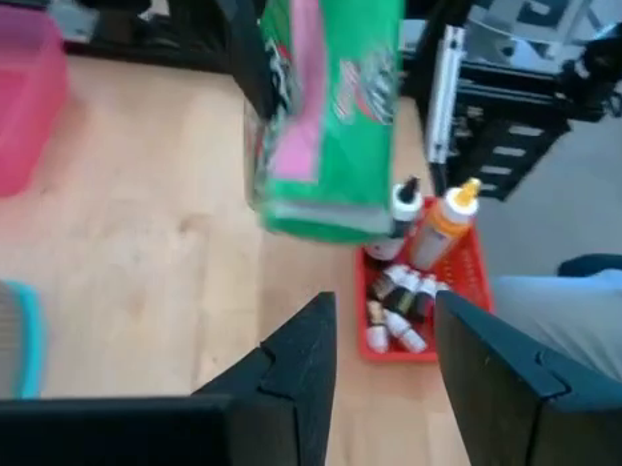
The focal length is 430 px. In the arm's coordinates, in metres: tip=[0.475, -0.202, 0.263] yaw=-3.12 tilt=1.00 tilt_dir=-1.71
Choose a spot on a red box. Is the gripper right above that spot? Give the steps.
Red box: pixel (460, 270)
Where the gripper would land: (276, 461)
Offset right in the picture ≈ 0.151 m
Offset up in the picture ≈ 0.156 m
Picture right, in the arm's axes = (cos(yaw), sin(yaw)) = (cos(-3.12), sin(-3.12)) = (-1.000, -0.022)
Picture up, in the arm's axes = (-sin(yaw), cos(yaw)) = (0.022, -1.000)
Move = offset right × picture right + offset up × picture up = 0.151 × (-1.000, -0.022) + 0.156 × (0.022, -1.000) = (-0.148, -0.159) m
New position = tip + move = (0.475, -0.202) + (-0.148, -0.159) = (0.327, -0.361) m
Distance to move = √((-0.148)² + (-0.159)²) = 0.217 m
Lined up (within 0.02 m)? 0.217 ≥ 0.02, so no
